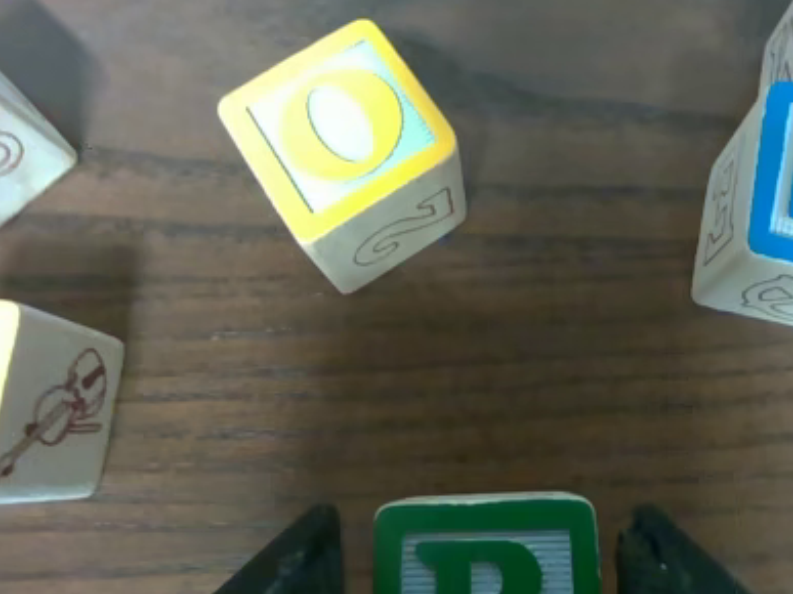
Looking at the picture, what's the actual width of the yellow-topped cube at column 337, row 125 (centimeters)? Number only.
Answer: 2.9
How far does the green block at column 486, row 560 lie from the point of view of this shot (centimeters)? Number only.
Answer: 8.2
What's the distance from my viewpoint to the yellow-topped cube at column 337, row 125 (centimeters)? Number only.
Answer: 10.3
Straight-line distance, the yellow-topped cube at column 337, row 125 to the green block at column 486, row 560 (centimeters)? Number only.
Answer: 6.7
